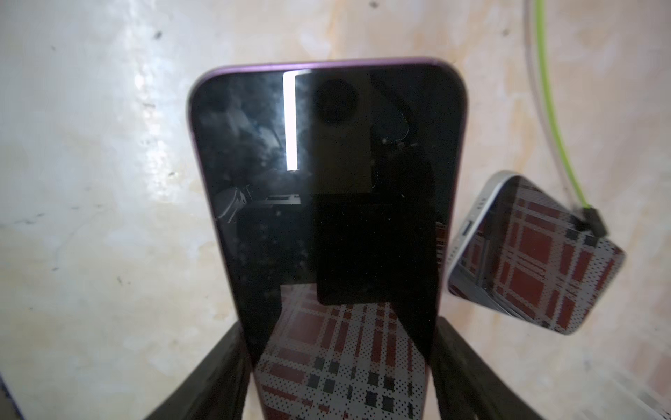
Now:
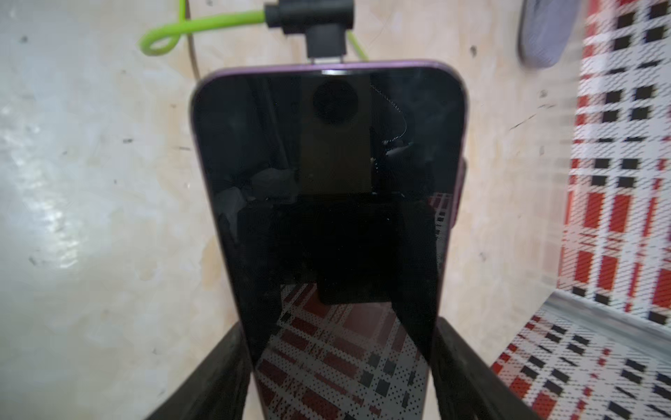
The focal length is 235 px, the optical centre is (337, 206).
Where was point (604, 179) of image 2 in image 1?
out of view
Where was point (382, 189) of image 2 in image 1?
moved
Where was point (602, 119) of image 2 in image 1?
out of view
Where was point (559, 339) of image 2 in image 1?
out of view
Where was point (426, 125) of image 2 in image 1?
moved
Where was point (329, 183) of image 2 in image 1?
moved
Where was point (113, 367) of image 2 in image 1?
[167, 392]
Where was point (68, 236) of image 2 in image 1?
[153, 259]
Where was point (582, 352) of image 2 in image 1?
out of view
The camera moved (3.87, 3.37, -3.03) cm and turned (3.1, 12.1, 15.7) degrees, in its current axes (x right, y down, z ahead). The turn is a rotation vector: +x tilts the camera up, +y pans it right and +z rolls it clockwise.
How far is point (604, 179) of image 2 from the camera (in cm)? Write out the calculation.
Same point in image 1: out of view, so can't triangulate
Depth ~ 44.6 cm
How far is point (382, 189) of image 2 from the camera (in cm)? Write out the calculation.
Same point in image 1: it moved, so can't triangulate
Depth ~ 7.1 cm
